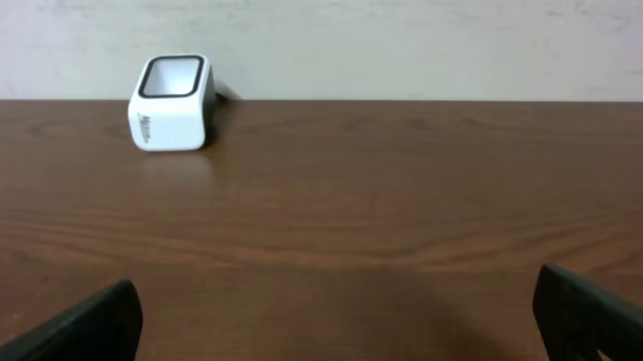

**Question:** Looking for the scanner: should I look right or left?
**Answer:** left

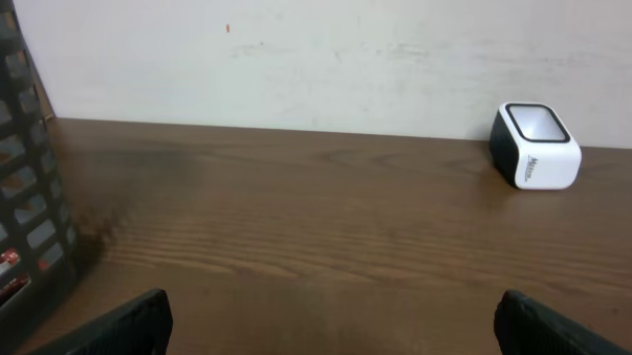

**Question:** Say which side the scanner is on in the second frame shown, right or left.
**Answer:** right

